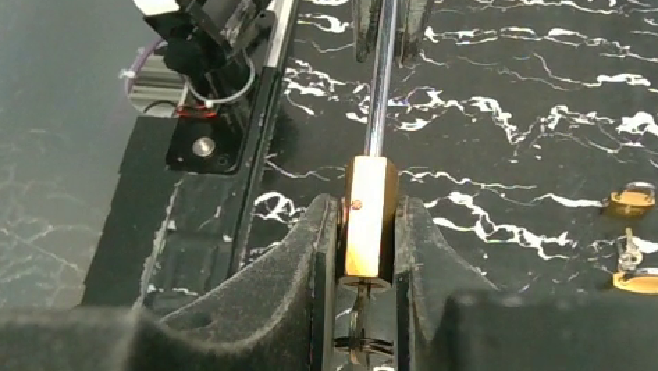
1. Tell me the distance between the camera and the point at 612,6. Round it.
The distance from the camera to the point at 612,6 is 24 in.
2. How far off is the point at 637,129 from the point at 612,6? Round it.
The distance separating the point at 612,6 and the point at 637,129 is roughly 6 in.
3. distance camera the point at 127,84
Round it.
The z-distance from the camera to the point at 127,84 is 25 in.
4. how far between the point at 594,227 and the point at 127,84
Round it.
The point at 594,227 and the point at 127,84 are 19 in apart.
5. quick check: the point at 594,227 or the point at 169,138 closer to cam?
Of the point at 594,227 and the point at 169,138, the lower depth value goes to the point at 594,227.
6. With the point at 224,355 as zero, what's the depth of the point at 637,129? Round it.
Taking the point at 224,355 as the reference, the point at 637,129 is farther away by 20 in.
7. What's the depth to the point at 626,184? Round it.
The z-distance from the camera to the point at 626,184 is 21 in.
